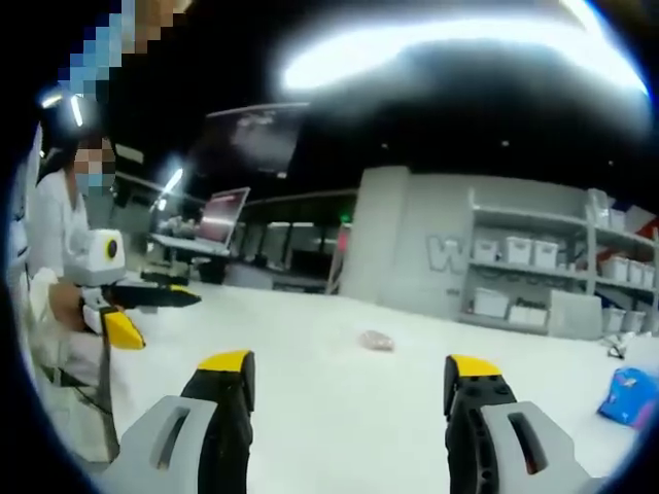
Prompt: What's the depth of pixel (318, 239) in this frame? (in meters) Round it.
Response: approximately 4.1 m

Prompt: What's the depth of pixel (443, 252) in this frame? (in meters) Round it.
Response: approximately 2.7 m

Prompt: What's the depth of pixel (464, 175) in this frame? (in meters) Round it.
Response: approximately 2.7 m

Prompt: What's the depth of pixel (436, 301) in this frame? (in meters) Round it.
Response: approximately 2.6 m

